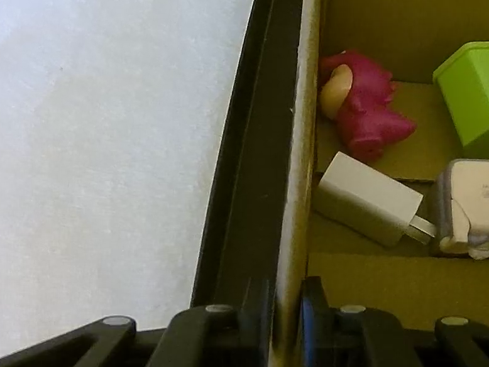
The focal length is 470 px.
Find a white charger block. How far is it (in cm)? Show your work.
Location: (353, 194)
Edges: (322, 178), (434, 236)
Apparent size = sqrt((434 - 322)^2 + (236 - 178)^2) = 126 px
Physical size: about 6.1 cm
Distance from the camera = focal length * physical size / apparent size = 470 * 6.1 / 126 = 22.8 cm
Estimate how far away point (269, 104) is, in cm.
27.5
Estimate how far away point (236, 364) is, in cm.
9.3
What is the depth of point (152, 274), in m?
0.237
